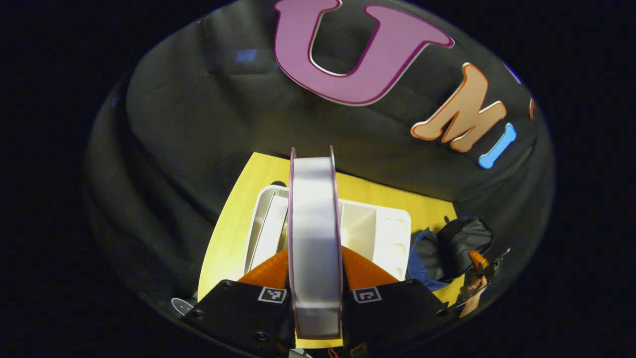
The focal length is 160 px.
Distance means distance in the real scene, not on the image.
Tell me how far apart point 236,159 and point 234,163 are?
0.022m

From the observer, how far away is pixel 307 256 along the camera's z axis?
3.58 inches

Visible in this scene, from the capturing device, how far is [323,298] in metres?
0.073

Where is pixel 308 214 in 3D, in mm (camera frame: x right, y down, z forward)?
(-6, 25, 105)

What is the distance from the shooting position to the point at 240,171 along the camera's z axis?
578 mm

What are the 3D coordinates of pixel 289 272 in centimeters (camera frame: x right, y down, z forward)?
(-1.8, 6.5, 8.5)

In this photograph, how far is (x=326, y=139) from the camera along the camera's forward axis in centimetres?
45.4

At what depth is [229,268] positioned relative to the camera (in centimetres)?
32.5

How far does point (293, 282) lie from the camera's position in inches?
3.18

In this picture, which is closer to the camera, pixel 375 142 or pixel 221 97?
pixel 221 97

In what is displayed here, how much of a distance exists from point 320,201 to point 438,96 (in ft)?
1.287

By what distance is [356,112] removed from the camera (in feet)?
1.140

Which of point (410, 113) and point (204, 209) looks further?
point (204, 209)

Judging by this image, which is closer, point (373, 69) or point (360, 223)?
point (373, 69)

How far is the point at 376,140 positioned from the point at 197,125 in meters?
0.509

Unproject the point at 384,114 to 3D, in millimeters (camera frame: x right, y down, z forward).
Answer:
(163, -189, 332)

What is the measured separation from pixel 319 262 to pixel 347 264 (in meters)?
0.026

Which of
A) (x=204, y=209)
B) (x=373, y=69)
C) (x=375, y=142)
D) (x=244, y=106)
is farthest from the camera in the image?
(x=204, y=209)

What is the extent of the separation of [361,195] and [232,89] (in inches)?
23.15

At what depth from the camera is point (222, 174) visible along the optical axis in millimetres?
522

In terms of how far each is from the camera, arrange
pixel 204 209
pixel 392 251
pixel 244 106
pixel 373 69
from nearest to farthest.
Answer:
1. pixel 373 69
2. pixel 392 251
3. pixel 244 106
4. pixel 204 209

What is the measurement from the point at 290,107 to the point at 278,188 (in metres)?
0.244

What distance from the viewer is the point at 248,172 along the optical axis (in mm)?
518
